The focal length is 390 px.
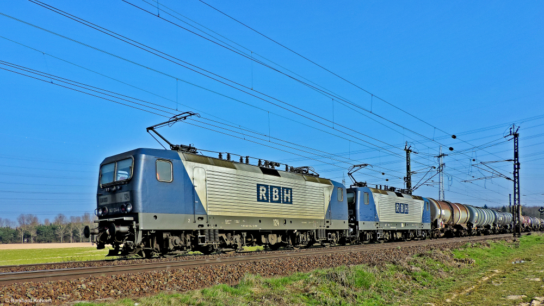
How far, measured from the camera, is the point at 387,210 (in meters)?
32.6

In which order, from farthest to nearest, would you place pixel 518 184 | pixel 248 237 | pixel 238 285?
pixel 518 184, pixel 248 237, pixel 238 285

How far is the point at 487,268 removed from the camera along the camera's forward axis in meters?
18.6

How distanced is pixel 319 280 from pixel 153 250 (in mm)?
7420

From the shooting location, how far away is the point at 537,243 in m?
34.9

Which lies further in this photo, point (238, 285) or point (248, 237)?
point (248, 237)

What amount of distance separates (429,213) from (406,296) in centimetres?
2987

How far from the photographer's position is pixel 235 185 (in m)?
19.0

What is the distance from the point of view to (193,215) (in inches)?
658

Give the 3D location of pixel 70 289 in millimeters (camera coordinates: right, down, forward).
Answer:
(-4587, 3108, 8836)

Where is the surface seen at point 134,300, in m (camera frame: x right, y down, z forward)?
(-3.00, 3.22, 8.44)

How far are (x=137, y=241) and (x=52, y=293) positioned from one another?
6193mm

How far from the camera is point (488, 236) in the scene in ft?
146

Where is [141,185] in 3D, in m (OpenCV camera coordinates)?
(-5.03, 1.24, 15.00)

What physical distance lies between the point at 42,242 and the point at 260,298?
281ft

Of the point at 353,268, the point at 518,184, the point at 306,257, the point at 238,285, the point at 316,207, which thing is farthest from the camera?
the point at 518,184

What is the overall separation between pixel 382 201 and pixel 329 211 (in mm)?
8296

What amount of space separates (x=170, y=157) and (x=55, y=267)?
19.0 ft

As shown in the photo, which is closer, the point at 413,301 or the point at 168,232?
the point at 413,301

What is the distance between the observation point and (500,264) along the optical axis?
20.2 m

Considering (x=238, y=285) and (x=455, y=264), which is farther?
(x=455, y=264)

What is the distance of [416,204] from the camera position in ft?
123

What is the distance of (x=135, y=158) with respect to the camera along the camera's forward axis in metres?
15.3
